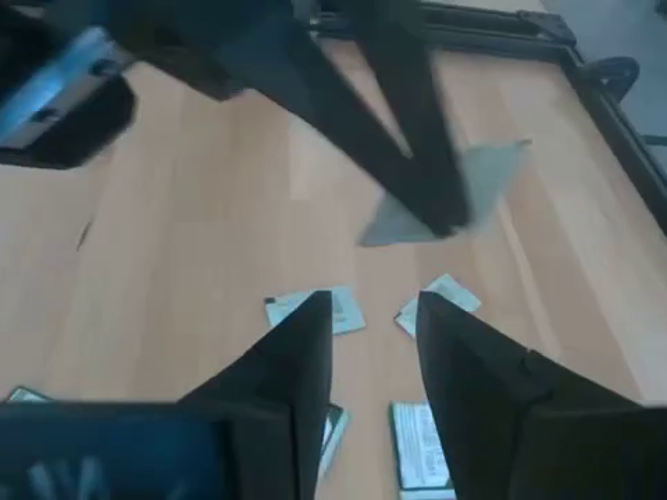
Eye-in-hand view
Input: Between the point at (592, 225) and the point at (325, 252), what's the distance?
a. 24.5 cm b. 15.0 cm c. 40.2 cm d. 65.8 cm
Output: a
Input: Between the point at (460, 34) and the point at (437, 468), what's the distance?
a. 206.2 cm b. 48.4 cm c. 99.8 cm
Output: b
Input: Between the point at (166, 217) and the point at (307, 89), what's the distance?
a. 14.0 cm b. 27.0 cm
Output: b
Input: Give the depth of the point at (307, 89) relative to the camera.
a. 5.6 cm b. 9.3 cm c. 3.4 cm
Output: b
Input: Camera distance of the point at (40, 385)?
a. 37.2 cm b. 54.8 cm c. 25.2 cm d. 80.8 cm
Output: c
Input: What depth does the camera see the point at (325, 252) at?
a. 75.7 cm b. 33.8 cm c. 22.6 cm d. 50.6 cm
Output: b
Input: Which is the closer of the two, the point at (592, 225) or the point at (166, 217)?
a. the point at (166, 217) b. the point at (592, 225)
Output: a
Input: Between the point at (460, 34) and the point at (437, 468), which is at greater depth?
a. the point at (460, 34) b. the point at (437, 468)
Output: a
